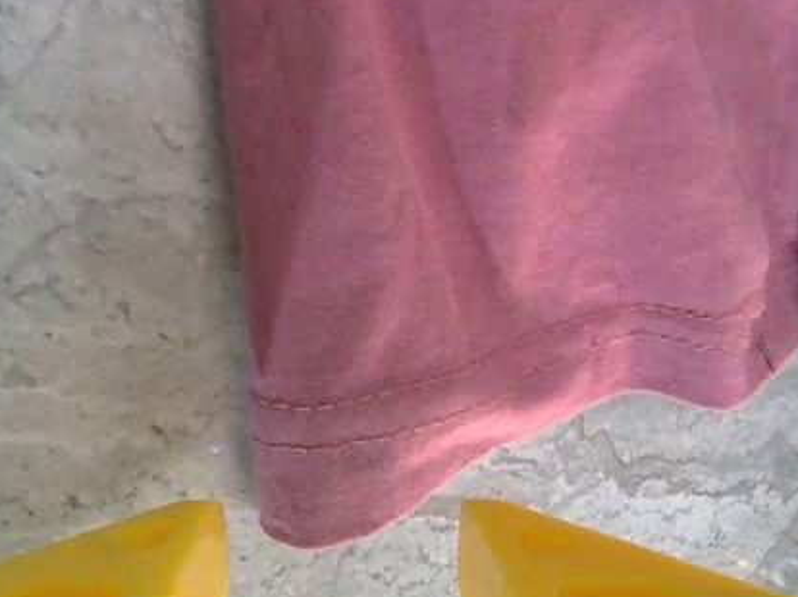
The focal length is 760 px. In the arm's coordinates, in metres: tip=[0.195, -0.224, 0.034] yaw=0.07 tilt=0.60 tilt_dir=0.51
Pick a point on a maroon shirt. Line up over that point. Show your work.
Maroon shirt: at (515, 143)
Where the gripper would land: (285, 489)
Offset right in the image: about 0.035 m
Offset up in the image: about 0.047 m
Image right, in the arm's axes = (cos(yaw), sin(yaw)) = (cos(0.07), sin(0.07)) = (0.998, 0.070)
Image up, in the arm's axes = (-sin(yaw), cos(yaw)) = (-0.070, 0.998)
Move = offset right * image right + offset up * image up = 0.035 * (0.998, 0.070) + 0.047 * (-0.070, 0.998) = (0.032, 0.049) m
New position = tip + move = (0.195, -0.224) + (0.032, 0.049) = (0.227, -0.175) m
Distance to move = sqrt(0.032^2 + 0.049^2) = 0.059 m
Lined up already (within 0.02 m)? 0.059 >= 0.02, so no
